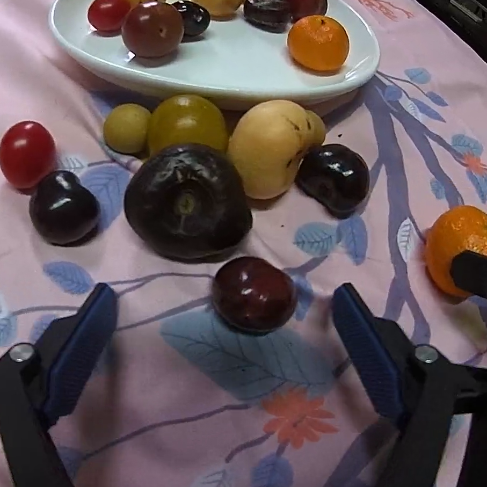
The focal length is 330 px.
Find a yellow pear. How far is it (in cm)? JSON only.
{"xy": [269, 147], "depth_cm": 13.0}
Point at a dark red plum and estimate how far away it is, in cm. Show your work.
Pixel: (255, 295)
Endpoints: (232, 328), (272, 265)
Size in the image = √((272 - 232)² + (328 - 265)²) = 75 px
True size ≈ 2.7 cm
Depth = focal length × true size / size in the image = 330 × 2.7 / 75 = 11.9 cm
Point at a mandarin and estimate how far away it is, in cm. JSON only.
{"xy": [317, 42], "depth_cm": 20.2}
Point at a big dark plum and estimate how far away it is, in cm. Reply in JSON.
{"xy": [188, 201], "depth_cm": 11.9}
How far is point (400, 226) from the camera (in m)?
0.162
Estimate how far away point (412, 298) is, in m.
0.138
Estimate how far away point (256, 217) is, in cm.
15.3
